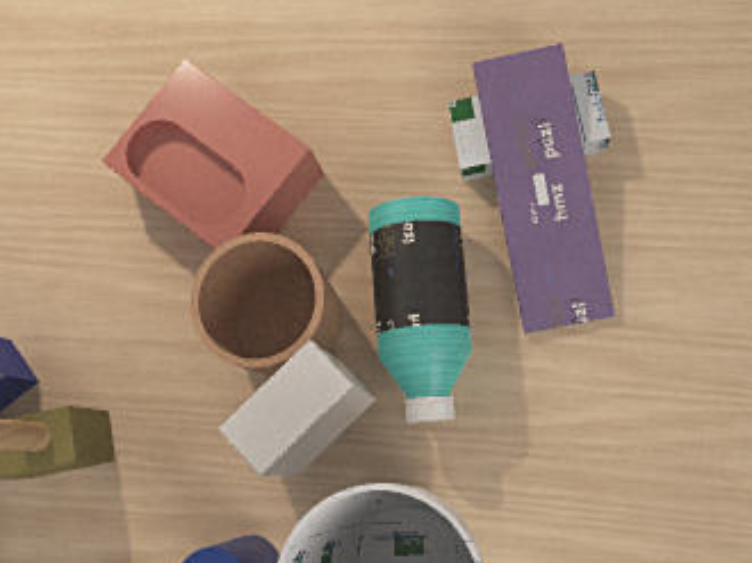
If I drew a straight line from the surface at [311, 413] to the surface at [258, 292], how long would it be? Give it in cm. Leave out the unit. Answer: 13.7
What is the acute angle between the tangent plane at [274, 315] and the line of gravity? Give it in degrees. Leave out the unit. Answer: 90
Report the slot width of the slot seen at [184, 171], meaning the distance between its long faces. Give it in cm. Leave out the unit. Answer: 4.5
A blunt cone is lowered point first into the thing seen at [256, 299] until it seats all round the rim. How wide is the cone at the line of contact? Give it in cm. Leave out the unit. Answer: 7.1
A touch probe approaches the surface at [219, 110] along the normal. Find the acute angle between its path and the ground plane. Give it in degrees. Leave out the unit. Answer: 90
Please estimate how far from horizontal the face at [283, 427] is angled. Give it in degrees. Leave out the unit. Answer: 0
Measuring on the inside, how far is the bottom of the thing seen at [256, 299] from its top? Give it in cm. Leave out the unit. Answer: 7.2
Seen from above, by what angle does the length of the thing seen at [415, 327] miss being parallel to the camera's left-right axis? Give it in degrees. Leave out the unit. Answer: 86
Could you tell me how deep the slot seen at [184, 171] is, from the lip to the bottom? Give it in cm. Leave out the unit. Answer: 1.4
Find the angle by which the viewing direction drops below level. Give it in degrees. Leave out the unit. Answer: 75
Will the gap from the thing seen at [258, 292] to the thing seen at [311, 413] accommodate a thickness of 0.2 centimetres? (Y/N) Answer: Y.
